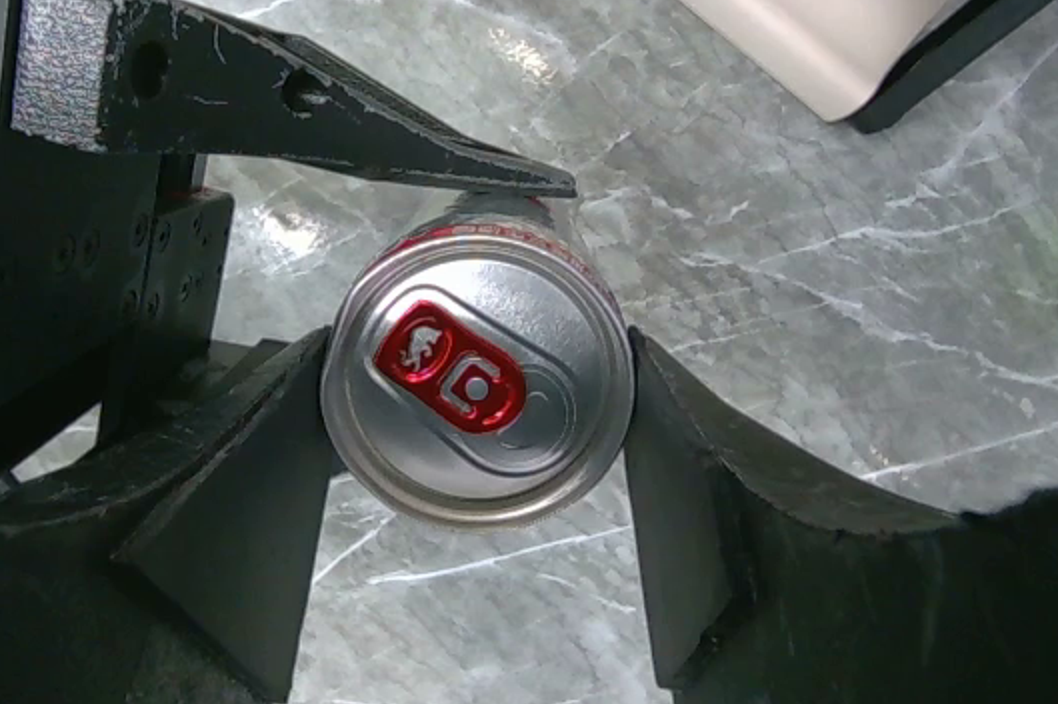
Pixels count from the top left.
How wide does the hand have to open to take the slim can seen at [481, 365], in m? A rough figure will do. I'd put it at 0.05m.
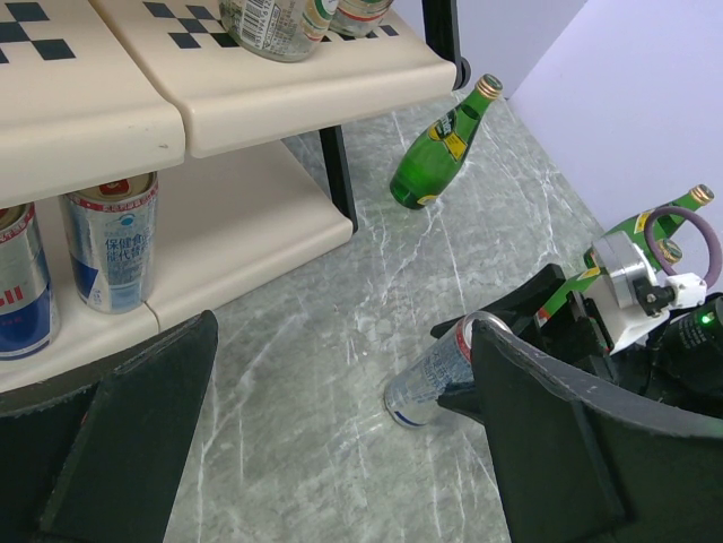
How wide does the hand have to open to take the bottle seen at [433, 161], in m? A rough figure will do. I'd put it at 0.05m.
